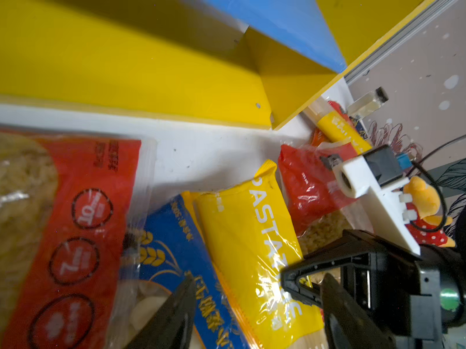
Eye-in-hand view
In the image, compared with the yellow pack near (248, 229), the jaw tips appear lower.
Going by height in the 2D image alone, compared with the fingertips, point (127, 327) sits lower.
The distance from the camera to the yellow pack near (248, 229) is 17.6 cm.
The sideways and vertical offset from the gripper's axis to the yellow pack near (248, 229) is 0.9 cm left and 3.5 cm down.
